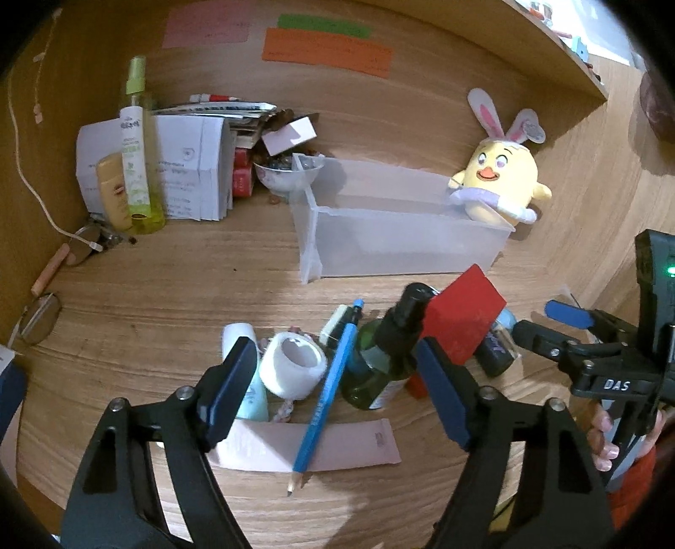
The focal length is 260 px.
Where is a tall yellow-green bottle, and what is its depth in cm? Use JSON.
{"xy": [139, 132], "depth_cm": 18.6}
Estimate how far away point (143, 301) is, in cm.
18.6
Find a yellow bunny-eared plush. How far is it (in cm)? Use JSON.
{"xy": [502, 166], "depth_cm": 35.5}
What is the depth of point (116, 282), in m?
0.193
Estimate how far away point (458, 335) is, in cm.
17.6
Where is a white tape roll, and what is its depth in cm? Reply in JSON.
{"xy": [301, 353], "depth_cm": 16.0}
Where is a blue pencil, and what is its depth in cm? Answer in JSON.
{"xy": [348, 340], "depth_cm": 15.6}
